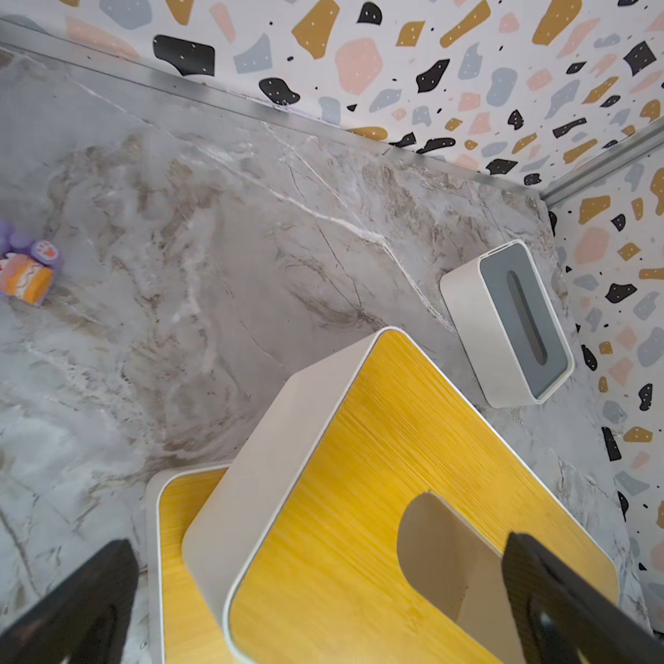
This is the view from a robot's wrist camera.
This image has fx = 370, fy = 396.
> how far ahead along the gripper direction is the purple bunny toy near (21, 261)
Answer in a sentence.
The along-axis distance from the fingertips to the purple bunny toy near (21, 261) works out to 167 mm.
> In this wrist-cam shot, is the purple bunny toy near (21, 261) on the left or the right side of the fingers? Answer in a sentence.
To bring the tool in line with the purple bunny toy near (21, 261), nudge it left.
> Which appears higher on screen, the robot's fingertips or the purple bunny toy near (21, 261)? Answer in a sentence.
The purple bunny toy near (21, 261) is higher in the 2D image.
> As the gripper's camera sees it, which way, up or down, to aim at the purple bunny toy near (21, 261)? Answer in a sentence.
Judging by the wrist camera, the tool tip reaches alignment with the purple bunny toy near (21, 261) by moving up.
